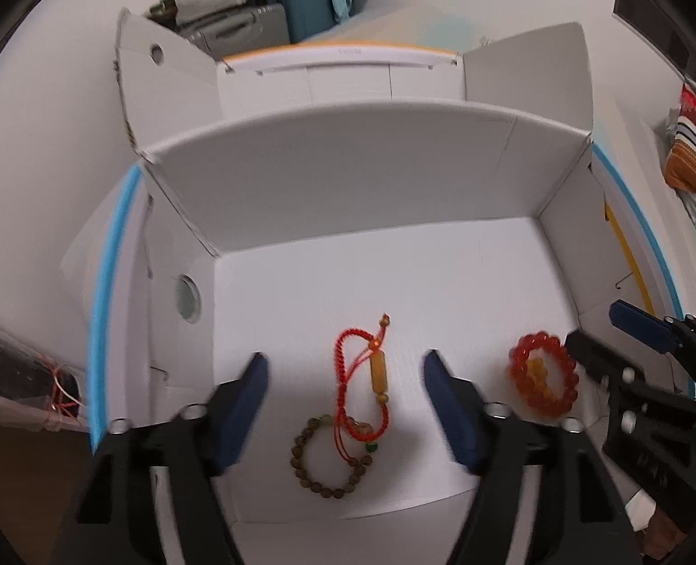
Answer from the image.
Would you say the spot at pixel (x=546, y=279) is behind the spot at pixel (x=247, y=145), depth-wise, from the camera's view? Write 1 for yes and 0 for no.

1

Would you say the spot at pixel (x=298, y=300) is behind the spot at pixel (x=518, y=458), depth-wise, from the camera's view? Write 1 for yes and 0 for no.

1

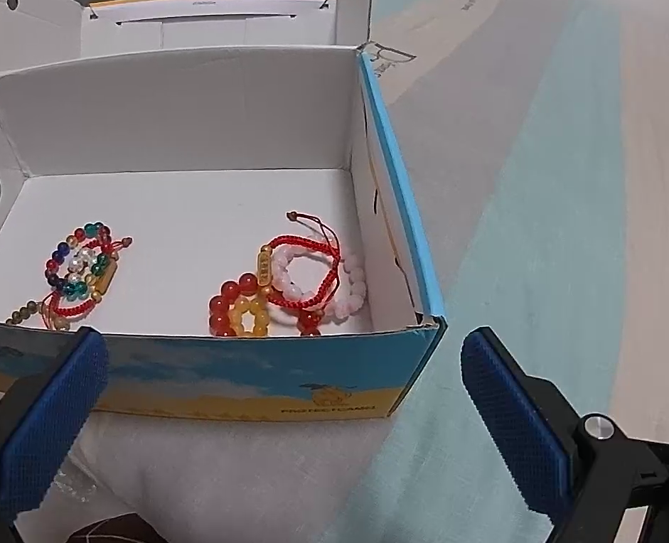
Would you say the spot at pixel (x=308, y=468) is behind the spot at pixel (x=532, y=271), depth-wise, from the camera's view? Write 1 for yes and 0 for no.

0

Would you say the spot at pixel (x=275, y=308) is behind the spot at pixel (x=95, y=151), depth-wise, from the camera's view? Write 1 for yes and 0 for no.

0

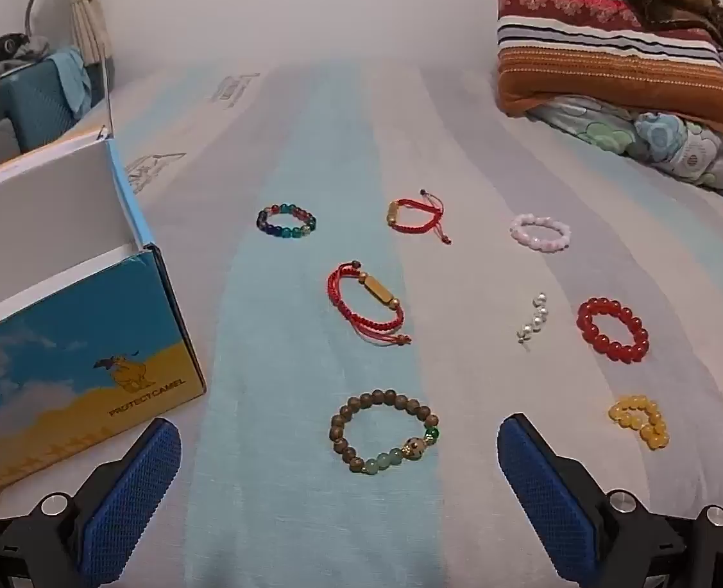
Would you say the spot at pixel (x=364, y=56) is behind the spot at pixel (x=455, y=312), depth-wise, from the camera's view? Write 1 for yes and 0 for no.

1

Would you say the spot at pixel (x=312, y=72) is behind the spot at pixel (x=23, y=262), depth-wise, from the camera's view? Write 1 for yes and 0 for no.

1

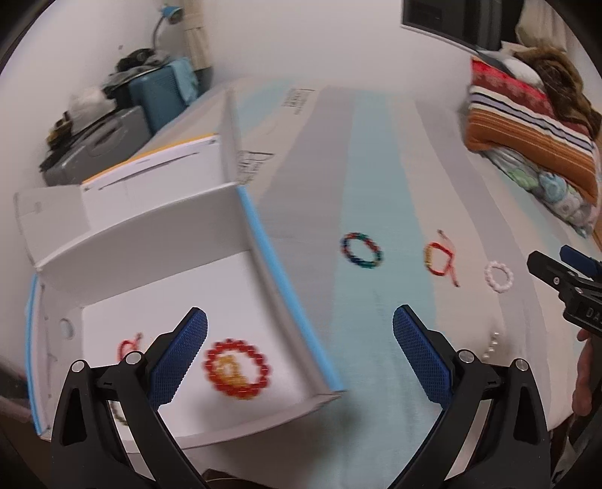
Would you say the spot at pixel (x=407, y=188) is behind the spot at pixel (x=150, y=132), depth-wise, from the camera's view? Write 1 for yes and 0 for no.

0

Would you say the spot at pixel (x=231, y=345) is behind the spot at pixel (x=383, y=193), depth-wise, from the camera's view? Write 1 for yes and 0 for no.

0

